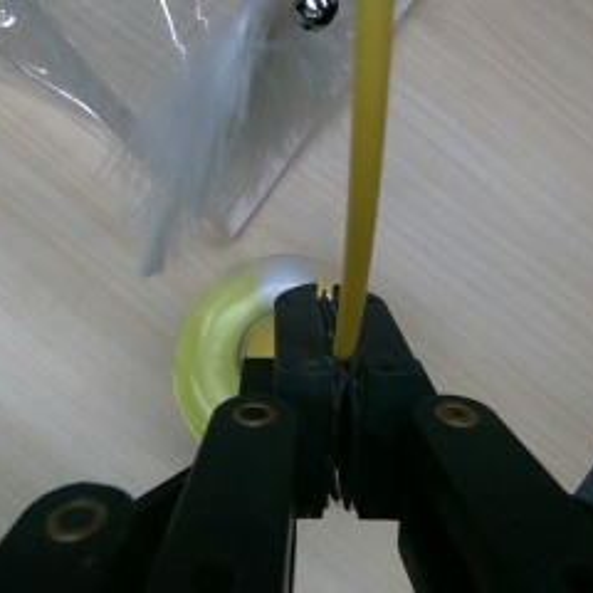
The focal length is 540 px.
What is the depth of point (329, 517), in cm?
27.9
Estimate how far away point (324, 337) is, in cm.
9.5
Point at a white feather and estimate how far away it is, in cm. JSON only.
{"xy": [226, 122], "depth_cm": 29.1}
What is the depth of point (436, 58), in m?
0.30
